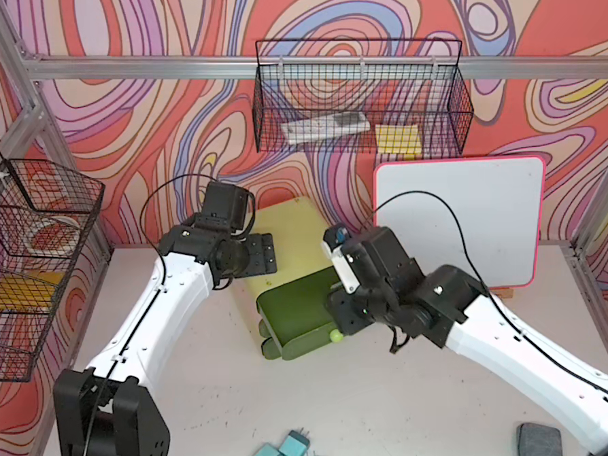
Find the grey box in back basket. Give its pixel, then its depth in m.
(329, 126), 0.908 m
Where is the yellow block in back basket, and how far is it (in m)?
(406, 143), 0.839 m
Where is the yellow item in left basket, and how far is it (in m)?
(29, 292), 0.729 m
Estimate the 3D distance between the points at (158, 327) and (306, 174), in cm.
67.4
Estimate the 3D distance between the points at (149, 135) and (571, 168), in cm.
91.7
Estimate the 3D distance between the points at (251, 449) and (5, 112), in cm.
74.3
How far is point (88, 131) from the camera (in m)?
1.02
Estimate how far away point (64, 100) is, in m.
0.97
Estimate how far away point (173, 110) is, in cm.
99.5
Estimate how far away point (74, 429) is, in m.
0.49
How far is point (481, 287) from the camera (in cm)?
54.4
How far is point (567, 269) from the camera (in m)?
1.19
